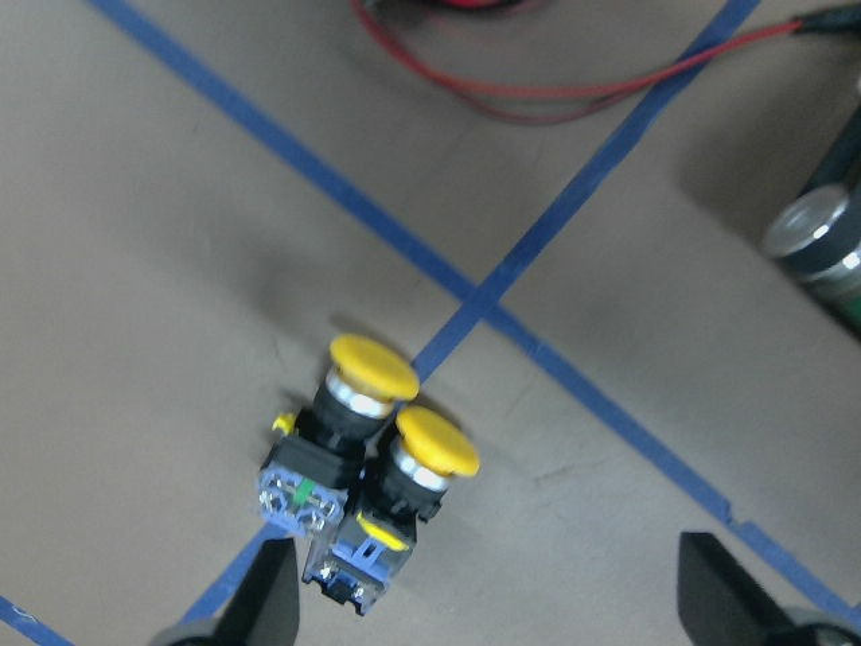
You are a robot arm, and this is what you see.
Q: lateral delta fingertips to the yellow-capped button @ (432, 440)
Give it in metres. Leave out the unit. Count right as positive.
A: -0.014
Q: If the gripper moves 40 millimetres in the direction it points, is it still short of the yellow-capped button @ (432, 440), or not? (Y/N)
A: Y
